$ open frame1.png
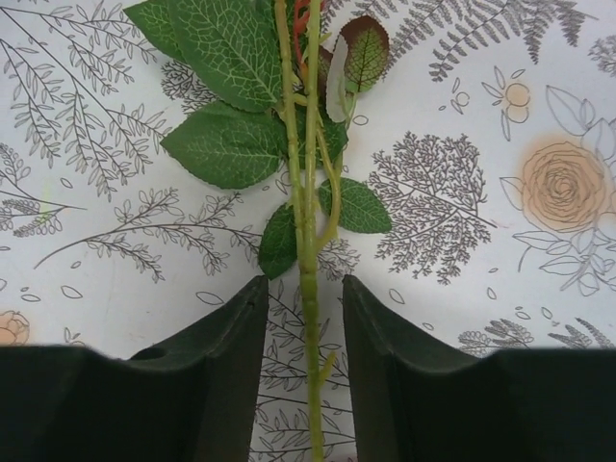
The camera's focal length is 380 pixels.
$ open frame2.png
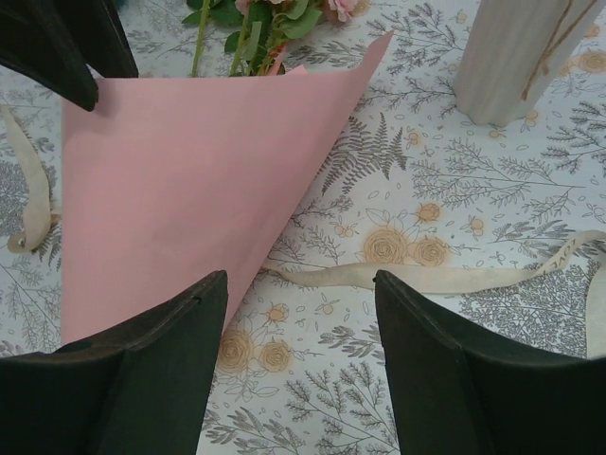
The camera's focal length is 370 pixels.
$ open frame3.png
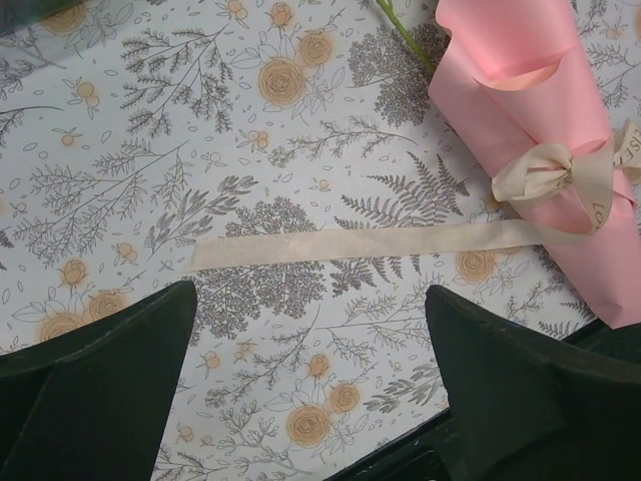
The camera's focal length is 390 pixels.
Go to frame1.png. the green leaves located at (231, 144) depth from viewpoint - 13.7 cm.
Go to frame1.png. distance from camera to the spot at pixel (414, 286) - 15.6 cm.
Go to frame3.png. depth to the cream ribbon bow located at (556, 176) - 29.2 cm.
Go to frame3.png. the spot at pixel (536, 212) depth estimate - 32.9 cm.
